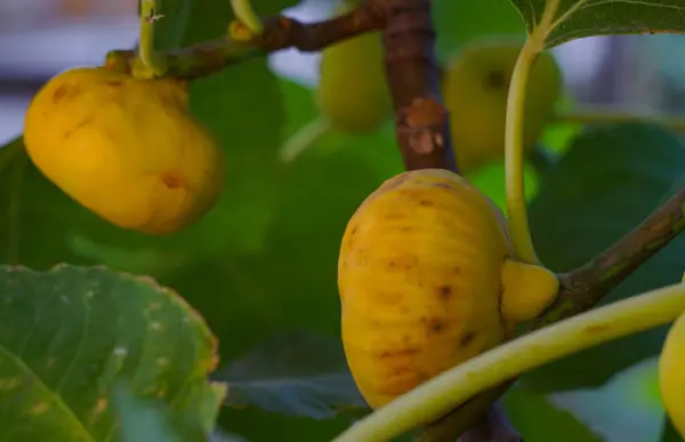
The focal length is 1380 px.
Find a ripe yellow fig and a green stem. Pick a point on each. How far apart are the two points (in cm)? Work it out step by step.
Ripe yellow fig: pixel (429, 281), depth ≈ 27.1 cm
Green stem: pixel (518, 157), depth ≈ 30.3 cm
Offset across the image ≈ 3.4 cm
Depth offset = 30.3 − 27.1 = 3.2 cm
Straight-line distance = √(offset across the image² + depth offset²) = √(3.4² + 3.2²) = 4.7 cm
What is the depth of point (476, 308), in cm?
27.6
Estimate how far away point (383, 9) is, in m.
0.377
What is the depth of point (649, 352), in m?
0.404
